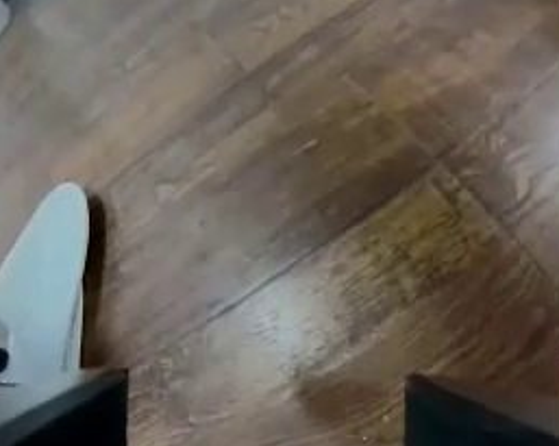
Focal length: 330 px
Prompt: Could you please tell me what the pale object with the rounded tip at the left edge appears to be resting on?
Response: The brown wood-look floor

Prompt: Has point (192, 392) got more than 40 cm of space between it and the camera? Answer in JSON.
Response: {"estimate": false}

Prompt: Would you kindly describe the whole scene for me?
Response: The view looks down at a brown wood-look floor with visible seams and some shiny reflections. A pale, flat object with a rounded tip is partly in view at the left edge, and a bit of something pale shows in the top-left corner. Two dark gripper fingers are visible at the bottom, with nothing seen between them but the floor.

Prompt: Is point (133, 423) or point (512, 225) the nearer one? Answer in JSON.
Response: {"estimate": "point (512, 225)"}

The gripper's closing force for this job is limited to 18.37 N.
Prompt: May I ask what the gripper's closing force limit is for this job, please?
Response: The closing force is limited to 18.37 N.

Prompt: Compute the depth of the spot located at (44, 281) in camera coordinates. Answer in centimetres. Round it. Answer in JSON.
Response: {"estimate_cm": 27}

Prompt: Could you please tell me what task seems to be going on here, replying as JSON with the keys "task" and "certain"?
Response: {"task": "unclear; the open gripper is above a floor and may be approaching a pale object", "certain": false}

